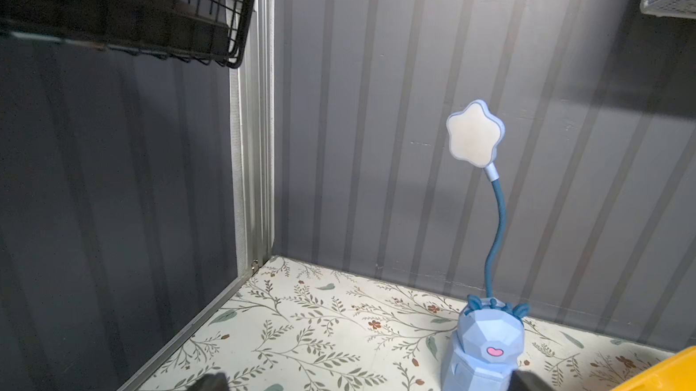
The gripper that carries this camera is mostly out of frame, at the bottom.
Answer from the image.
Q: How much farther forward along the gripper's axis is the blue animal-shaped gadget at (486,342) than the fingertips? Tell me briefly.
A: 11.6 centimetres ahead.
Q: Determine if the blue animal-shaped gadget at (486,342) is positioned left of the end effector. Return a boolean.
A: false
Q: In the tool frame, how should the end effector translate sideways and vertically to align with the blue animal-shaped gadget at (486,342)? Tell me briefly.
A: You'd move 10.3 centimetres to the right and 11.0 centimetres down.
